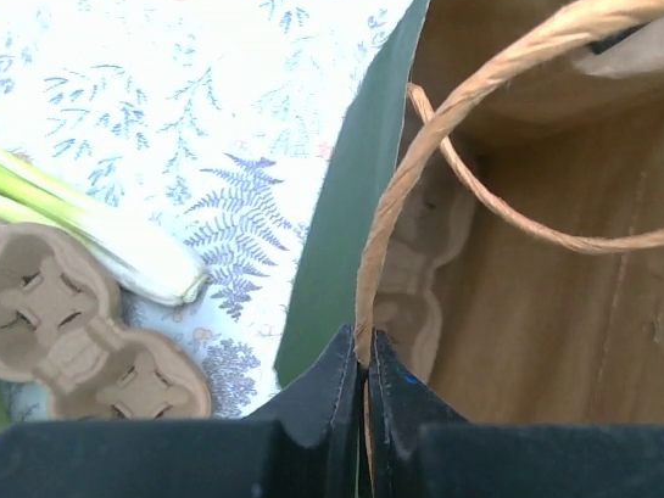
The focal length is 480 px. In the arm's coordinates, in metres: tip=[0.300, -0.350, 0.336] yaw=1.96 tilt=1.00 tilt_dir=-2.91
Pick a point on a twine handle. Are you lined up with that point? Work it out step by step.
Twine handle: at (568, 34)
Spot straight below the gripper: (292, 330)
Offset right in the picture ≈ 0.018 m
Offset up in the picture ≈ 0.053 m
Picture right, in the arm's axes = (cos(yaw), sin(yaw)) = (cos(1.96), sin(1.96)) = (-0.379, 0.925)
Picture up, in the arm's axes = (-sin(yaw), cos(yaw)) = (-0.925, -0.379)
Move = offset right × picture right + offset up × picture up = 0.018 × (-0.379, 0.925) + 0.053 × (-0.925, -0.379) = (-0.056, -0.003) m
Goal = tip + move = (0.300, -0.350) + (-0.056, -0.003) = (0.244, -0.353) m
Distance to move = √((-0.056)² + (-0.003)²) = 0.056 m
Lined up (within 0.02 m)? 0.056 ≥ 0.02, so no
